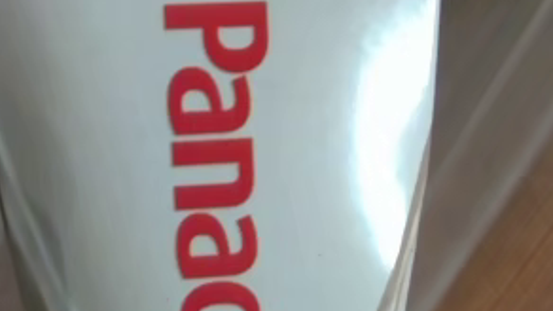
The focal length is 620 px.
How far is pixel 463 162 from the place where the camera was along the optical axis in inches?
10.83

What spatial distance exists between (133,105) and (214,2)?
0.013m

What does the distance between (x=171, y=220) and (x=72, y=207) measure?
1.0 centimetres

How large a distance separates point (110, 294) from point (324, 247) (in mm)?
24

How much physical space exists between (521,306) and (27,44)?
0.275 metres

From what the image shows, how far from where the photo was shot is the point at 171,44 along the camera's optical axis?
0.062 meters

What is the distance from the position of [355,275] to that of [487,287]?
23.5 centimetres

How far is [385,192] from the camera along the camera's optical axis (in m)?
0.069

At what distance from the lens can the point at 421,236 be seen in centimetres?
27.8

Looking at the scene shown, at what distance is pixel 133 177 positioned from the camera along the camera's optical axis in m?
0.063

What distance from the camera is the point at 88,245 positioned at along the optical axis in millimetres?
64

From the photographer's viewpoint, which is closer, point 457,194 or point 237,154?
point 237,154

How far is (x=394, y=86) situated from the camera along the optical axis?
0.068 m

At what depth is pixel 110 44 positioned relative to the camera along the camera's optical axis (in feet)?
0.199

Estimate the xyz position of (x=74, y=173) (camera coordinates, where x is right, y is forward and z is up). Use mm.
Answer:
(-21, 62, -2)

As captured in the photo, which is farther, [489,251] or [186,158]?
[489,251]

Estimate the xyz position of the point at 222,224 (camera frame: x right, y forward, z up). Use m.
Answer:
(-0.006, 0.065, -0.007)

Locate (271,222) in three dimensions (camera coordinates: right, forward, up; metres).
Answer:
(-0.001, 0.066, -0.007)

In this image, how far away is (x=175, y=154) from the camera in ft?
0.207
